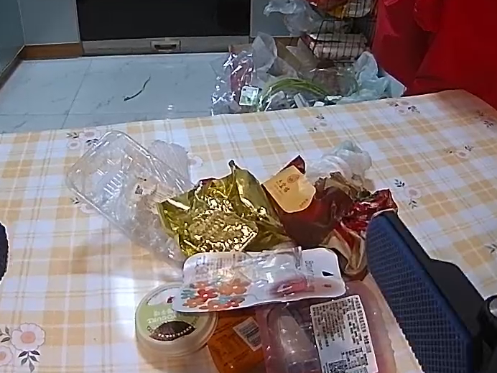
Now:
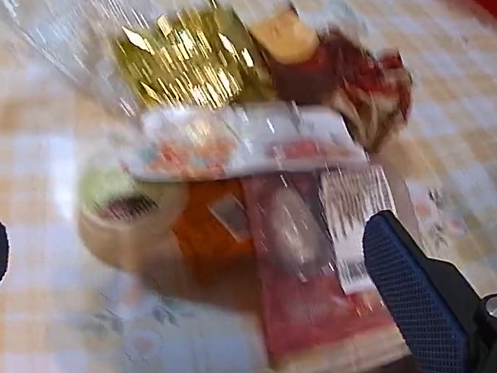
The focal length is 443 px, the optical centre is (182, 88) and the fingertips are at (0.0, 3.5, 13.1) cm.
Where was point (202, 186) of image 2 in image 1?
[226, 313]
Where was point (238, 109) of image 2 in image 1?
[254, 254]
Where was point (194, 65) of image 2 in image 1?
[220, 220]
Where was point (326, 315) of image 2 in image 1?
out of view
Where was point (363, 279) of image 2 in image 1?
out of view
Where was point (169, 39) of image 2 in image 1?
[200, 202]
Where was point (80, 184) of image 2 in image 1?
[137, 313]
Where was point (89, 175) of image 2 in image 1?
[143, 307]
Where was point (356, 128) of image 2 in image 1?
[347, 260]
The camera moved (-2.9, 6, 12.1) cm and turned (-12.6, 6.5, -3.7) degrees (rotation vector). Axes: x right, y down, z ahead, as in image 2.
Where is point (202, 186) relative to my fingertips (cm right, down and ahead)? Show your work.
Match in image 1: (226, 313)
Lens distortion: too large to triangulate
Depth by eye: about 34.0 cm
Right of the camera = (x - centre x) * depth / focal length = (202 - 182) * 34.0 / 443 = 1.5 cm
Down from the camera = (y - centre y) * depth / focal length = (186 - 88) * 34.0 / 443 = 7.5 cm
From the fingertips = (right, down, depth) - fingertips = (1.5, 7.5, 34.0) - (0.0, 3.5, 13.1) = (1.5, 4.0, 20.9) cm
Between the fingers? no
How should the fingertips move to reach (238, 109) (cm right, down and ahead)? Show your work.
Match in image 1: (254, 254)
Lens distortion: too large to triangulate
Depth by eye: about 35.6 cm
Right of the camera = (x - centre x) * depth / focal length = (238 - 182) * 35.6 / 443 = 4.5 cm
Down from the camera = (y - centre y) * depth / focal length = (109 - 88) * 35.6 / 443 = 1.7 cm
From the fingertips = (right, down, depth) - fingertips = (4.5, 1.7, 35.6) - (0.0, 3.5, 13.1) = (4.5, -1.8, 22.5) cm
Between the fingers? no
